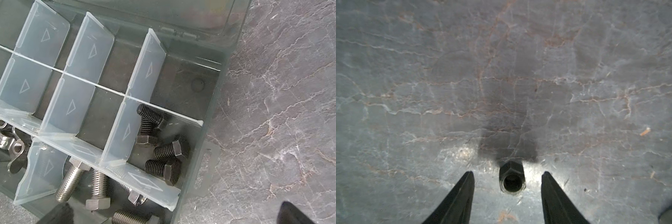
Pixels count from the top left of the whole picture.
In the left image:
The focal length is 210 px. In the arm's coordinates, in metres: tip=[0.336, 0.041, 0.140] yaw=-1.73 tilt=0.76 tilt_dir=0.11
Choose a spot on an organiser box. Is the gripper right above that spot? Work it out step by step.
Organiser box: at (182, 80)
Spot straight below the gripper: (204, 183)
Gap right in the image ≈ -0.019 m
Gap up in the image ≈ 0.102 m
Image right, in the arm's axes = (cos(yaw), sin(yaw)) = (cos(-1.73), sin(-1.73)) = (-0.159, -0.987)
Image up, in the arm's axes = (-sin(yaw), cos(yaw)) = (0.987, -0.159)
Move = gap right × image right + gap up × image up = -0.019 × (-0.159, -0.987) + 0.102 × (0.987, -0.159) = (0.104, 0.003) m
New position = tip + move = (0.336, 0.041) + (0.104, 0.003) = (0.440, 0.044) m
Length of the move = √(0.104² + 0.003²) = 0.104 m
Lined up (within 0.02 m)? 0.104 ≥ 0.02, so no
